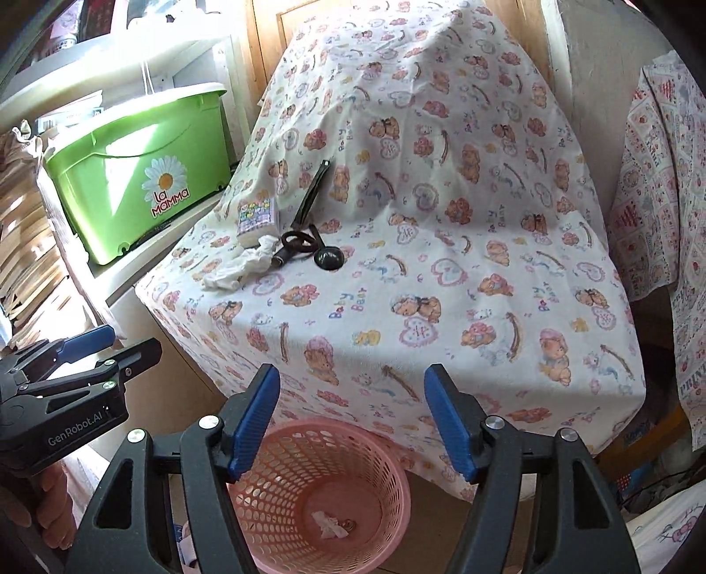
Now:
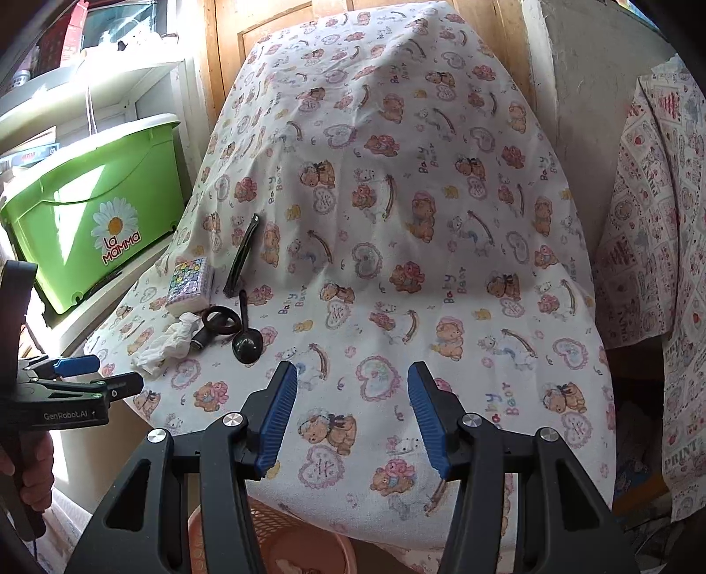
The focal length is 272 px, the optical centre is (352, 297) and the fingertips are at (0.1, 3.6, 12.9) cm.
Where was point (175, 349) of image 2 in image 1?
[258, 263]
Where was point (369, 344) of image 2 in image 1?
[438, 251]
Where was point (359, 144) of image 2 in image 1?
[419, 106]
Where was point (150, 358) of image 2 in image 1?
[229, 273]
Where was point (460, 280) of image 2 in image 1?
[500, 216]
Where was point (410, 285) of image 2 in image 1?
[461, 217]
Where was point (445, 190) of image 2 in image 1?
[485, 146]
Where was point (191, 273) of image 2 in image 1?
[262, 209]
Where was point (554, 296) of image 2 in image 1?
[574, 234]
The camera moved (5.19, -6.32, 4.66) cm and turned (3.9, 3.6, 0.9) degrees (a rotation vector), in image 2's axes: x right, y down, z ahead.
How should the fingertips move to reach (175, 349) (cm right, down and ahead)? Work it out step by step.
In image 1: (258, 263)
Lens distortion: too large to triangulate
Estimated depth ~ 20.8 cm
Right of the camera ~ -16.3 cm
Down from the camera ~ 4.8 cm
From the fingertips = (right, down, depth) - fingertips = (-16.3, 4.8, 20.8) - (0.1, 3.6, 12.9) = (-16.4, 1.2, 7.9) cm
Would the fingertips close on that exact spot? no
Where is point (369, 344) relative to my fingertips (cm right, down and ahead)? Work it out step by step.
In image 1: (438, 251)
Lens distortion: small
With the camera's turn undone = (438, 251) rotated by (-3.9, -3.6, -0.9) degrees = (418, 269)
Disparity in y = 269 - 344 = -75 px
Pixels from centre = 269 - 297 = -28 px
Depth = (focal length * move down - pixels from centre * move ahead) / disparity = (272 * (-6.32) - (-28) * 4.66) / (-75) = (-1719.04 - (-130.48)) / (-75) = -1588.56 / (-75) = 21.2 cm
Right of the camera = (x - centre x) * depth / focal length = (369 - 352) * 21.2 / 272 = 1.3 cm
Down from the camera = (y - centre y) * depth / focal length = (344 - 297) * 21.2 / 272 = 3.7 cm
From the fingertips = (right, down, depth) - fingertips = (1.3, 3.7, 21.2) - (0.1, 3.6, 12.9) = (1.2, 0.1, 8.3) cm
Would the fingertips close on that exact spot? no
